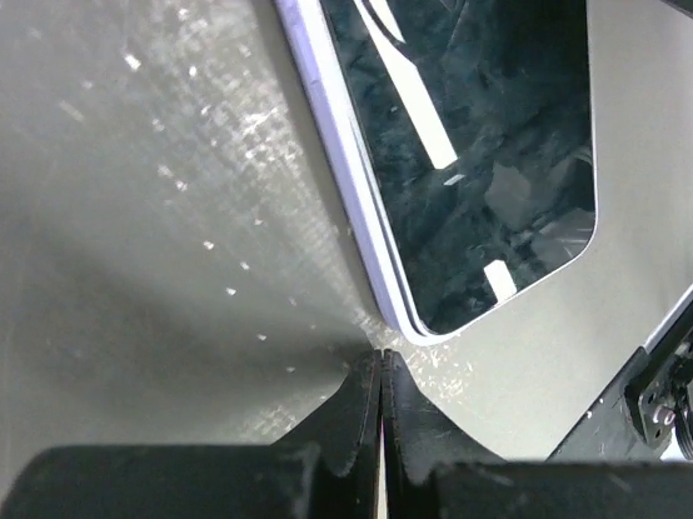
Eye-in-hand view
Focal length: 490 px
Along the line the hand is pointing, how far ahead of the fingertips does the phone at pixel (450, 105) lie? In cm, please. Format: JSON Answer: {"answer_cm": 3.4}
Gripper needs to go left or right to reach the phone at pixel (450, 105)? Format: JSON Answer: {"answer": "right"}
